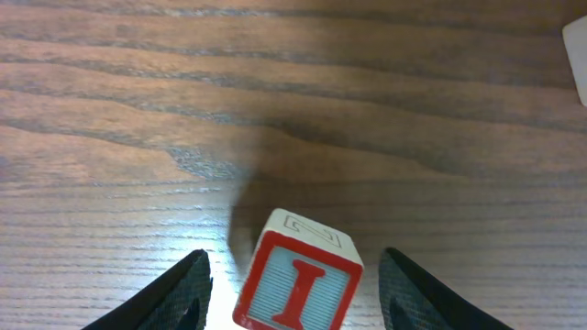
What's the lateral misalignment of the block seen at x=300, y=285 relative to the jaws?
3 millimetres right

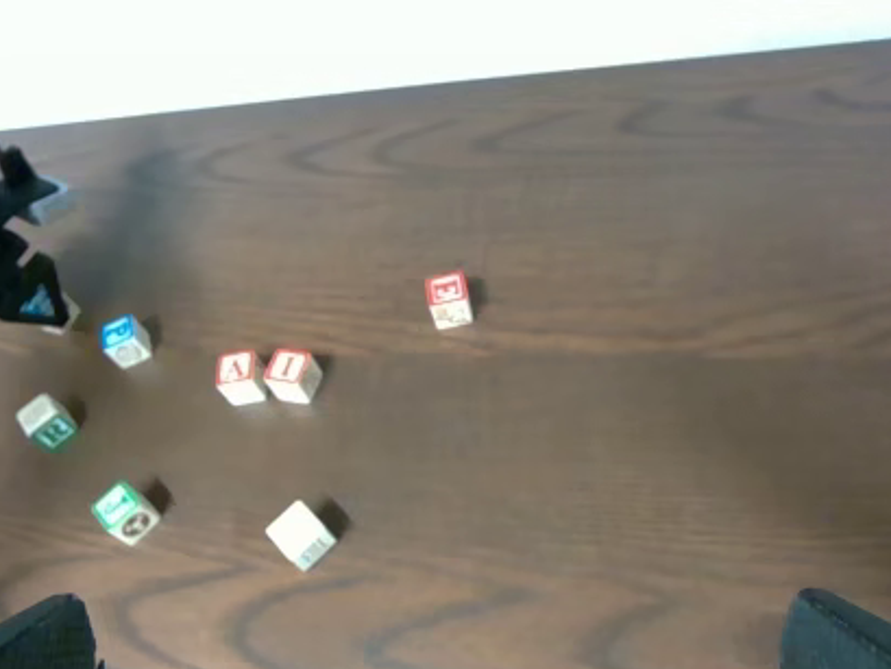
What's the lateral misalignment of the block seen at x=299, y=534 relative to the jaws?
87 millimetres left

